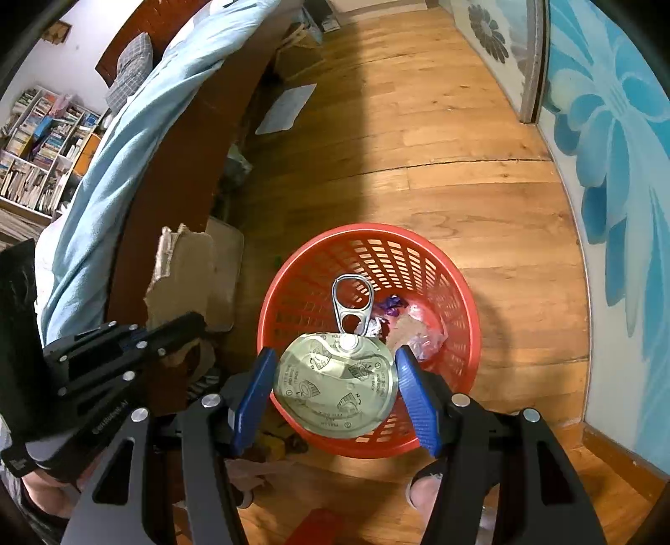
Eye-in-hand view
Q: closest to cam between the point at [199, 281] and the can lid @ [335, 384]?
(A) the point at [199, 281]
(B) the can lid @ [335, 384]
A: (B) the can lid @ [335, 384]
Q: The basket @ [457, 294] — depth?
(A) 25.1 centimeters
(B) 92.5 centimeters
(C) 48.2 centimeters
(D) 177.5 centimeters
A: (A) 25.1 centimeters
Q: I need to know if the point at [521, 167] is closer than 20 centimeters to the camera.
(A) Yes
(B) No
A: (B) No
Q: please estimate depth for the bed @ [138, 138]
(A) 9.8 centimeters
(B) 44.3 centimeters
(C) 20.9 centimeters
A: (C) 20.9 centimeters
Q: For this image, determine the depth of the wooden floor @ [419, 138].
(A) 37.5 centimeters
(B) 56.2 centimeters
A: (B) 56.2 centimeters
